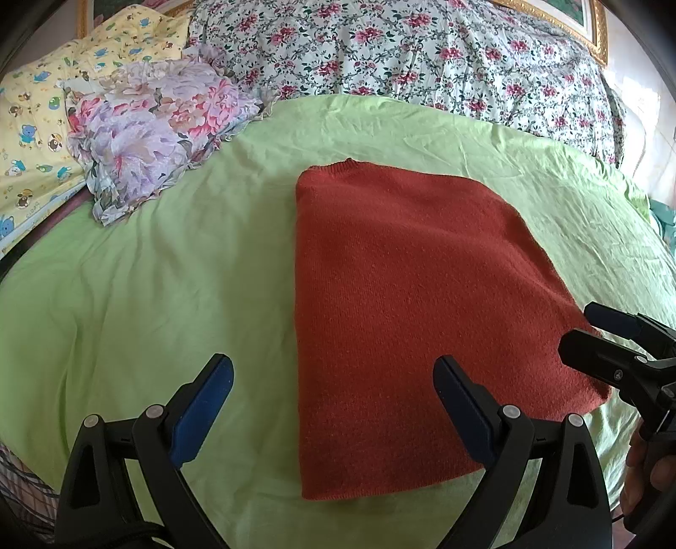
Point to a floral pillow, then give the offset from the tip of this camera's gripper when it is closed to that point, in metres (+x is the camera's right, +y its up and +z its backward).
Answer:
[156,127], offset (-0.284, 0.284, -0.162)

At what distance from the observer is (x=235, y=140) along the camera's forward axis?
41.3 centimetres

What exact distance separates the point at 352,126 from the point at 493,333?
0.436m

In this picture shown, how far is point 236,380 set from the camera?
0.538ft

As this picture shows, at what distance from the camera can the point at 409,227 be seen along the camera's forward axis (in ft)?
0.674

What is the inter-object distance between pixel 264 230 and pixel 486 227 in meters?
0.222

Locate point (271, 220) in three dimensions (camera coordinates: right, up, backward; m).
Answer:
(-0.067, 0.067, -0.272)

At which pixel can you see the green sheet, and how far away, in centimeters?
[148, 275], 22.5 centimeters

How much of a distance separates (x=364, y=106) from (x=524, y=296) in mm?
500

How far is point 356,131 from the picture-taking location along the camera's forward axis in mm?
418

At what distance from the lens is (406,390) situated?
0.127m

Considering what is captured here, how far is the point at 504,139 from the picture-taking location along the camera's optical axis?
44.1 cm

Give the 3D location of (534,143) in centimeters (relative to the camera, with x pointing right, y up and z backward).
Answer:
(50.3, 34.6, -43.4)

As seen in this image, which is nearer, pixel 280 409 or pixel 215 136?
pixel 280 409

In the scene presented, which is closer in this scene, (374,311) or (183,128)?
(374,311)

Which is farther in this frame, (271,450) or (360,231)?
(360,231)

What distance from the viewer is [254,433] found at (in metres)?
0.140

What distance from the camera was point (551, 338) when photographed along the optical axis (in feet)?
0.425

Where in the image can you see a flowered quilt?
[423, 51]

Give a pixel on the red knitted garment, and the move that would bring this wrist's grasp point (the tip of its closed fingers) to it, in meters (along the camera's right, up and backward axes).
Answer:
(406, 321), offset (0.045, 0.011, -0.023)

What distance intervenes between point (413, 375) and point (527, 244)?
18.1 cm
